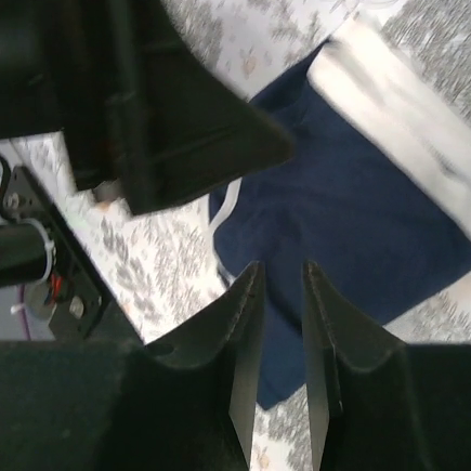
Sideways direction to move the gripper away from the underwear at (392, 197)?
Left.
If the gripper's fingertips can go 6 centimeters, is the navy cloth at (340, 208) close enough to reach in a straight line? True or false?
False.
